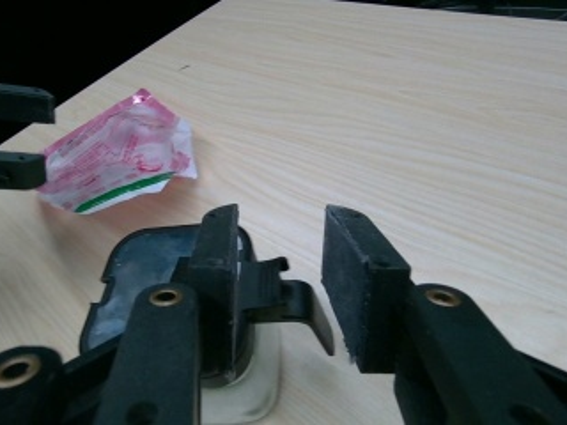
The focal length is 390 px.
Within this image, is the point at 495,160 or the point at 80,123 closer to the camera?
the point at 495,160

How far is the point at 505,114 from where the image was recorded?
33.7 cm

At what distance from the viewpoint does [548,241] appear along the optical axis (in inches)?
9.98

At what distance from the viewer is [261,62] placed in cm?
46.3

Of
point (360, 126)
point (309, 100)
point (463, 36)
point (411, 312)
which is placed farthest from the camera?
point (463, 36)

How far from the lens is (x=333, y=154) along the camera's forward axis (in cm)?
33.6

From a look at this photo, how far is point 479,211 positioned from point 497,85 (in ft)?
0.506

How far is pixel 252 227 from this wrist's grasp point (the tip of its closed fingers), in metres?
0.185

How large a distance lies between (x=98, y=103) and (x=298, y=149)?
28.5cm

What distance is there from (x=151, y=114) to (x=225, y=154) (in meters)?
0.086

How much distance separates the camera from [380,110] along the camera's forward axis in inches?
14.39

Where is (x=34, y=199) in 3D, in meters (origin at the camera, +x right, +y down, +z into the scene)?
(-0.248, -0.013, 0.361)

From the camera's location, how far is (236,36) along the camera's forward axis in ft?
1.711

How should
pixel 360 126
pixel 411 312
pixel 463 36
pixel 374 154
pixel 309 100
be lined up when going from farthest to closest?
pixel 463 36 → pixel 309 100 → pixel 360 126 → pixel 374 154 → pixel 411 312

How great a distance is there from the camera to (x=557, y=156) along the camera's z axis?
0.298 meters

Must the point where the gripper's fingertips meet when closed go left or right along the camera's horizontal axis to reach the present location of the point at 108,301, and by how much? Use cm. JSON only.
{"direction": "left", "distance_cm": 7.9}

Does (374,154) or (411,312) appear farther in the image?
(374,154)

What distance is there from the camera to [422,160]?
1.035ft

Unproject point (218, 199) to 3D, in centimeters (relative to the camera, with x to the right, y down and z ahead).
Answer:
(-5.5, -1.1, 32.2)

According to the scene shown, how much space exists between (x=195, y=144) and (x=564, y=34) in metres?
0.375

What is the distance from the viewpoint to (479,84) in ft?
1.209

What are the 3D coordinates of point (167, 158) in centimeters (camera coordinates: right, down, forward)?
(-10.0, -4.7, 32.5)

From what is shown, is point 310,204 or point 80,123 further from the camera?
point 80,123

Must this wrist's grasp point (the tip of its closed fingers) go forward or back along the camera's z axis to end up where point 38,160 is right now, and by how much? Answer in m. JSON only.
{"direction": "forward", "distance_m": 0.089}

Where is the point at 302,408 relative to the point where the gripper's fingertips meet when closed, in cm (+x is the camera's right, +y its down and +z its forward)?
(1.1, 9.9, 9.6)

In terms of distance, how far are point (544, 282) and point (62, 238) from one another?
35.4 centimetres

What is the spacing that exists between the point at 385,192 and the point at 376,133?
7.1cm
